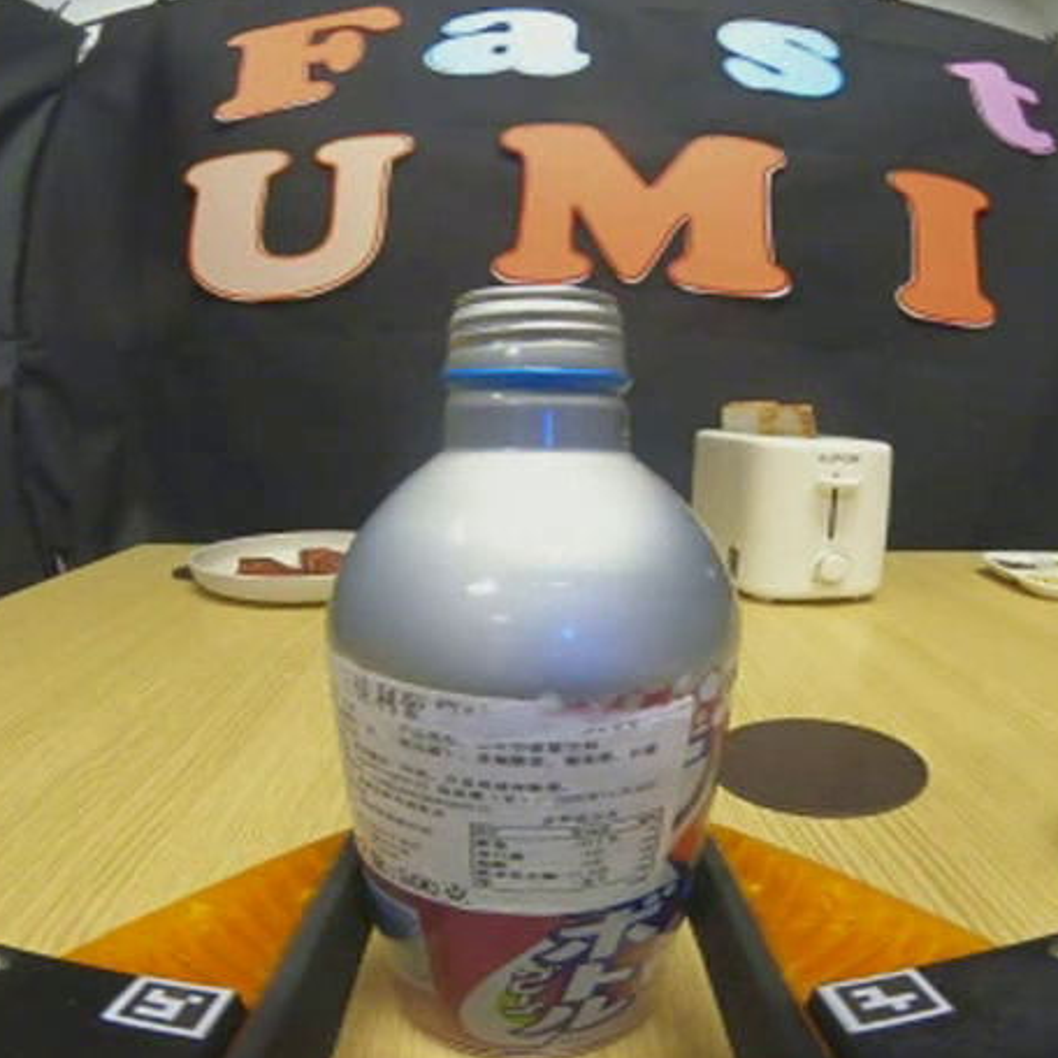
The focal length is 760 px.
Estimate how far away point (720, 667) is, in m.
0.105
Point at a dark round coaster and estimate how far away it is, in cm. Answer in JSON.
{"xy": [822, 769], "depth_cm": 25.5}
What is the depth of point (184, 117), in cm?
66.3
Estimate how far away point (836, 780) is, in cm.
24.6
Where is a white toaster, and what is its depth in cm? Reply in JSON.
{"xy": [792, 490], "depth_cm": 49.8}
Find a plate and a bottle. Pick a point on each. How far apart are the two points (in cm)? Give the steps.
Plate: pixel (286, 583), depth ≈ 49.6 cm
Bottle: pixel (534, 595), depth ≈ 9.5 cm
Gap in the image plane ≈ 14.9 cm
Depth gap = 49.6 − 9.5 = 40.1 cm
Distance = √(gap in the image plane² + depth gap²) = √(14.9² + 40.1²) = 42.8 cm
